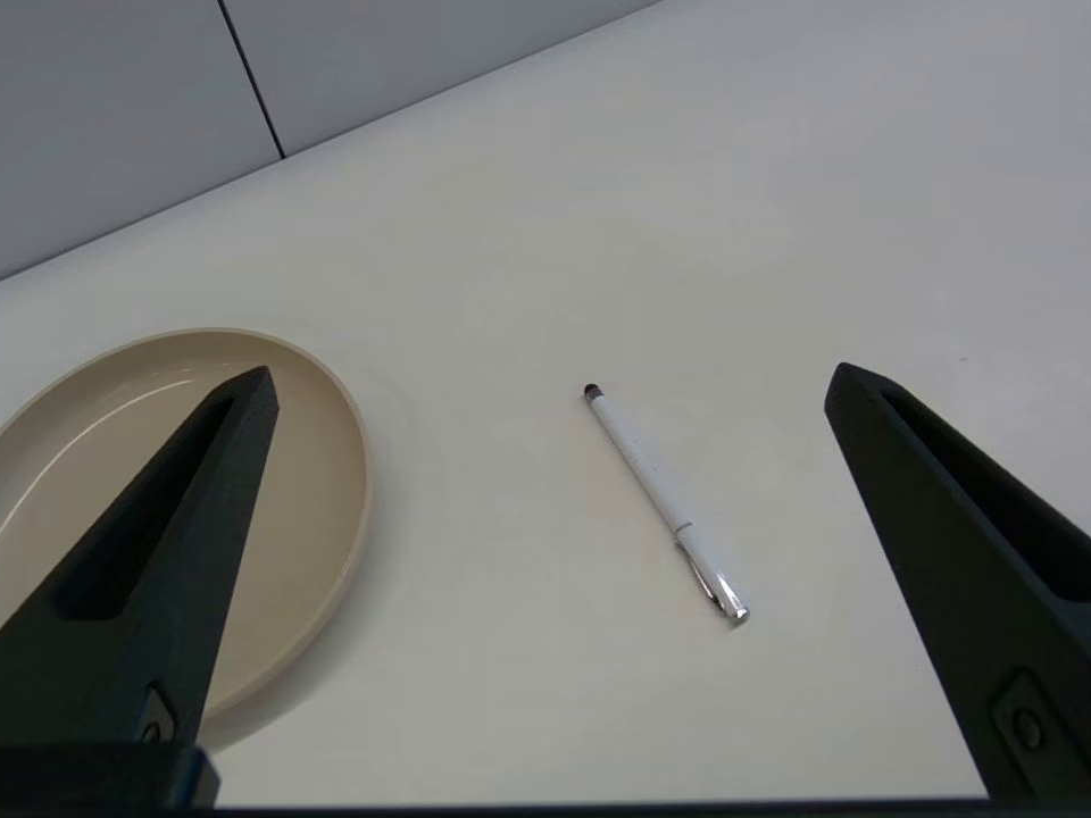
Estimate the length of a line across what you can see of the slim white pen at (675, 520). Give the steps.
Real size ≈ 14.3 cm
Edges: (589, 384), (740, 623)
Size in pixels = √((740 − 589)² + (623 − 384)²) = 283 px
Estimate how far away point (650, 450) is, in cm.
37.4
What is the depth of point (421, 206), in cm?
49.1
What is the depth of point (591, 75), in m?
0.552
